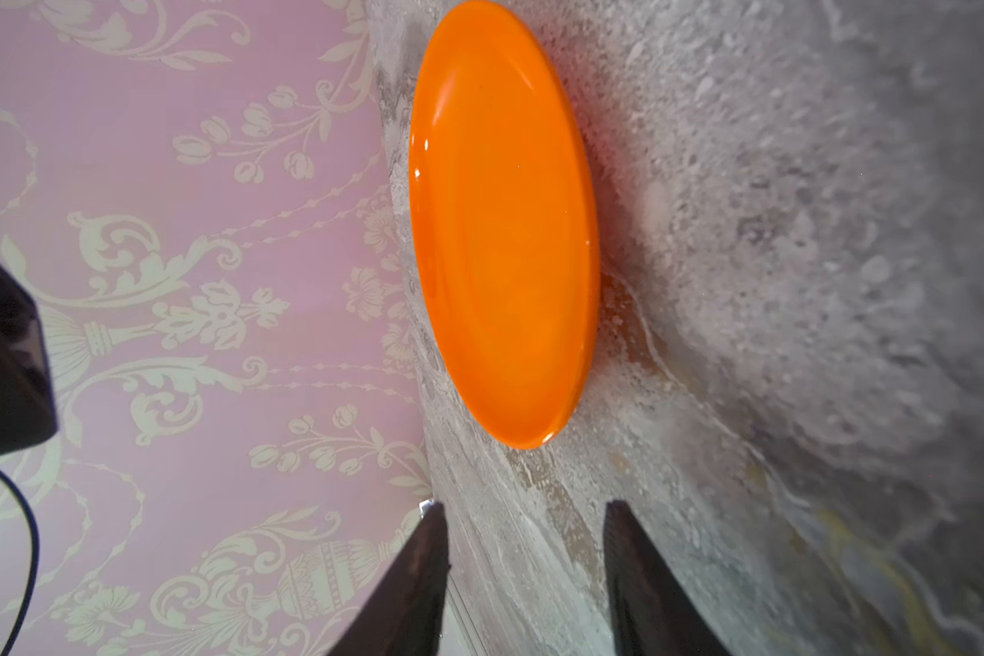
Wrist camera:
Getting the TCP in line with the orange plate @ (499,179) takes one centimetre left and six centimetres up.
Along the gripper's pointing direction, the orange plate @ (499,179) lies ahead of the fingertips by eight centimetres.
